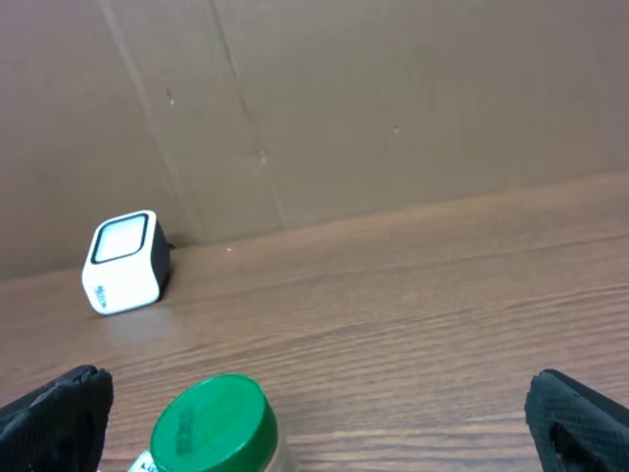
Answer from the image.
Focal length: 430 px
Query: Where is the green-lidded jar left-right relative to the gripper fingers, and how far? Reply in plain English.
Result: The lateral move that lines the hand up with the green-lidded jar is 5.9 centimeters to the left.
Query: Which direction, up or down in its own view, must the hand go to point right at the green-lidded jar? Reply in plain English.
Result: Seen from the hand camera, aiming at the green-lidded jar calls for a shift down.
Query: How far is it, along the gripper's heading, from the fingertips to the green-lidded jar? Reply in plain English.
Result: The axial distance from the jaws to the green-lidded jar is 8.7 centimeters.
